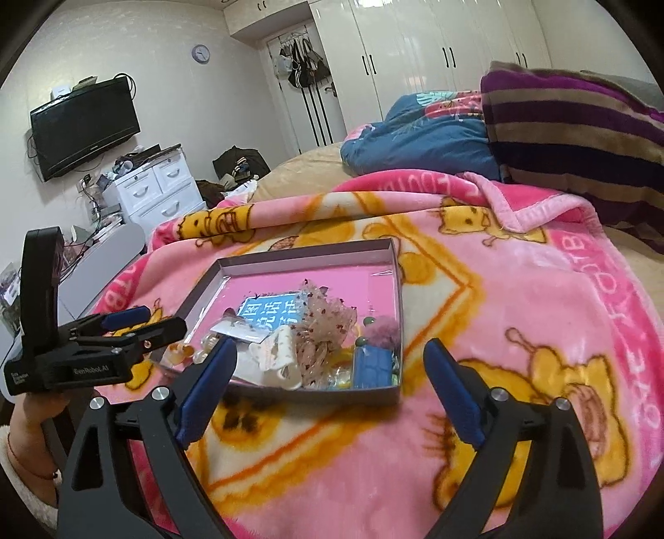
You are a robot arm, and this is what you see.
- Say which is more distant from the camera: the bow near (328, 328) or the blue printed label near (270, 315).
= blue printed label
- What's the actual width across the blue box near (372, 367), in cm?
= 3.5
- Compare the blue box near (372, 367) with the pink bear-print blanket near (519, 290): which one is closer to the camera?
= blue box
